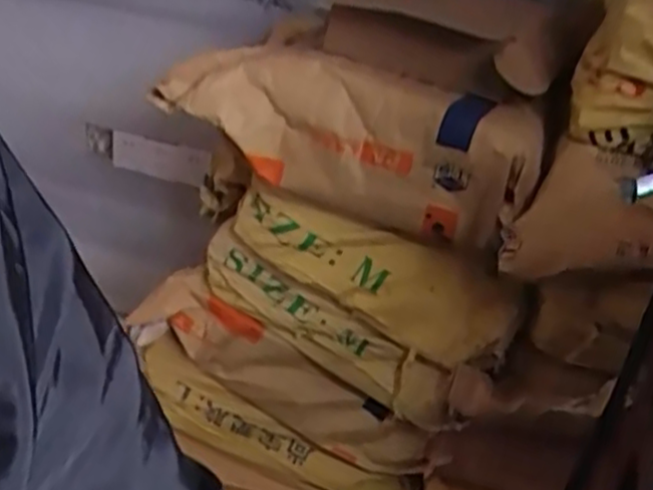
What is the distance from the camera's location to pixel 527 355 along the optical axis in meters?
1.083

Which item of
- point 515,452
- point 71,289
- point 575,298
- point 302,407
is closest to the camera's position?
point 71,289

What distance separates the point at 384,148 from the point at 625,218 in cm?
31.5

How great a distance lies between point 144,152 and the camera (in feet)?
5.883

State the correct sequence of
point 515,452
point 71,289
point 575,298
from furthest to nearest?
point 515,452 → point 575,298 → point 71,289

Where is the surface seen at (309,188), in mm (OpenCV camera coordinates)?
(-24, -81, 1075)

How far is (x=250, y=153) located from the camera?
3.417 ft

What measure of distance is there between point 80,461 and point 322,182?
79.8cm

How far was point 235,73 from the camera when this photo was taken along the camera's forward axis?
1081 millimetres

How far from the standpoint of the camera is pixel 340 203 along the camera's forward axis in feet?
3.483

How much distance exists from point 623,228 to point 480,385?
27.9 cm

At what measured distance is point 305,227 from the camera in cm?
110.0

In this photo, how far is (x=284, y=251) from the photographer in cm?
112.5

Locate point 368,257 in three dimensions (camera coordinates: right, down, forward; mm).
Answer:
(61, 18, 1075)

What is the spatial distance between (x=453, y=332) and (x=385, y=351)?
0.130 m

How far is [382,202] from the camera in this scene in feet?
3.394

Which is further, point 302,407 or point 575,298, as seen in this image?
point 302,407

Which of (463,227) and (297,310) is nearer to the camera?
(463,227)

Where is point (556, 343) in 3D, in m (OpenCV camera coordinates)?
(0.313, 0.135, 1.020)

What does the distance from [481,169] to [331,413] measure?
54.8cm

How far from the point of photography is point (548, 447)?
109.4cm

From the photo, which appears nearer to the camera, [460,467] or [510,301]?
[510,301]

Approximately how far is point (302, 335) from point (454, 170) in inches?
15.86
